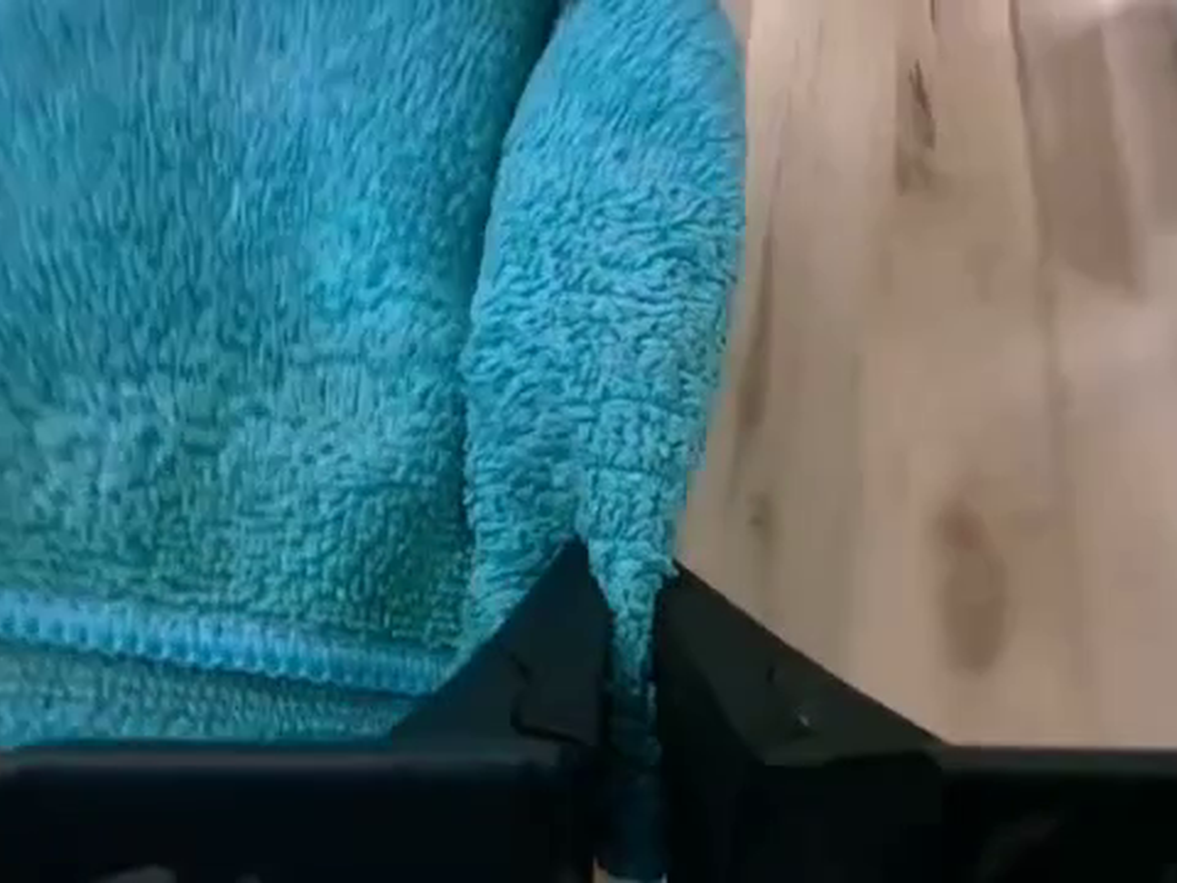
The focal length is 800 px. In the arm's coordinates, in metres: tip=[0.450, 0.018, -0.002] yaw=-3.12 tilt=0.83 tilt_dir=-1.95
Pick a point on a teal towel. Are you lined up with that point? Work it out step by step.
Teal towel: at (599, 467)
Going straight down, the gripper lands at: (611, 594)
Offset right in the image: about -0.011 m
Offset up in the image: about 0.011 m
Image right, in the arm's axes = (cos(yaw), sin(yaw)) = (cos(-3.12), sin(-3.12)) = (-1.000, -0.022)
Image up, in the arm's axes = (-sin(yaw), cos(yaw)) = (0.022, -1.000)
Move = offset right * image right + offset up * image up = -0.011 * (-1.000, -0.022) + 0.011 * (0.022, -1.000) = (0.011, -0.011) m
Target = tip + move = (0.450, 0.018) + (0.011, -0.011) = (0.461, 0.007) m
Distance to move = sqrt(0.011^2 + (-0.011)^2) = 0.016 m
Lined up (within 0.02 m)? 0.016 < 0.02, so yes
